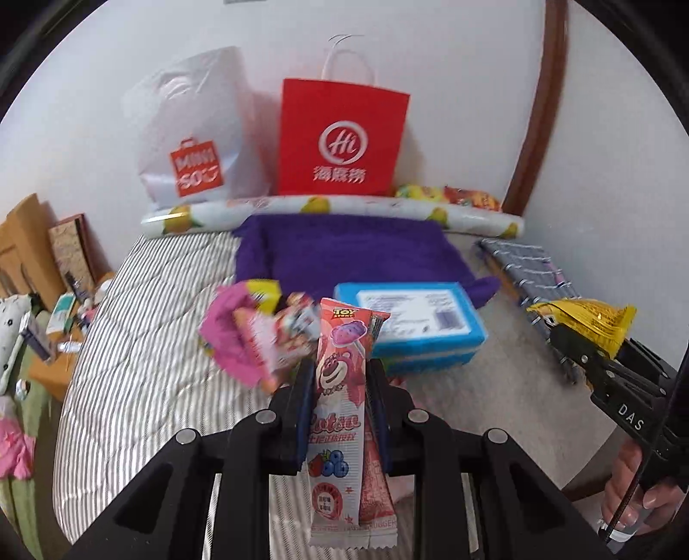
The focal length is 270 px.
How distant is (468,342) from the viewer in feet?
0.827

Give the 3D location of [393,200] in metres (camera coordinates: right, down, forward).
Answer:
(0.101, -0.188, 0.474)

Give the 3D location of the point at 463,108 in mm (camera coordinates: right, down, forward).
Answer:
(307, -476, 481)

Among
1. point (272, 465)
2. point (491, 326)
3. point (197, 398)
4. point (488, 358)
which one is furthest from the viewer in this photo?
point (491, 326)

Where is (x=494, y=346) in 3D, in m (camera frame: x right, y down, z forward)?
(0.215, 0.066, 0.320)

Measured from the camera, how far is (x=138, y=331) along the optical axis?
10.38 inches

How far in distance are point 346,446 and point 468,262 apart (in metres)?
0.474

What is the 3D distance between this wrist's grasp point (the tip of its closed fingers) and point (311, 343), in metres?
0.092

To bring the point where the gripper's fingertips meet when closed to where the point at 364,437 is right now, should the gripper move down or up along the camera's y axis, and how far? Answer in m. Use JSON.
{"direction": "down", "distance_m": 0.018}

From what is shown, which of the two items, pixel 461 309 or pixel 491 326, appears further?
pixel 491 326

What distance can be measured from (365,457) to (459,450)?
36 millimetres

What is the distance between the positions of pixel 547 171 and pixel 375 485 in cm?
87.4

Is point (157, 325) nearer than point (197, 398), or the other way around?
point (197, 398)

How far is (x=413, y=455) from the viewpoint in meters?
0.063

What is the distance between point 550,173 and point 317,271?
741 mm

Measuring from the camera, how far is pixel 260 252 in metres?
0.353

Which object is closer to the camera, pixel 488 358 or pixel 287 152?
pixel 488 358

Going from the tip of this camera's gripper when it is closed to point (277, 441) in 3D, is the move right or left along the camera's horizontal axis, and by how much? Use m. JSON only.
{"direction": "left", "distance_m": 0.018}

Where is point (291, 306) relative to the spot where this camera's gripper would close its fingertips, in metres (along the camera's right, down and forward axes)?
(-0.041, -0.028, 0.089)

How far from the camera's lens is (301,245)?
1.376ft

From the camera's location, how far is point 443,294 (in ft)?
0.949

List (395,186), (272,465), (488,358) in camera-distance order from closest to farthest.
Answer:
(272,465)
(488,358)
(395,186)

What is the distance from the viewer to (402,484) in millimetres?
188

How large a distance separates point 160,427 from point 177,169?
1.314 ft

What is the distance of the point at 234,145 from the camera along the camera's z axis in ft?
1.166

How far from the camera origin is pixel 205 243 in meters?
0.408

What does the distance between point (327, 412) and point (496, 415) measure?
0.252m
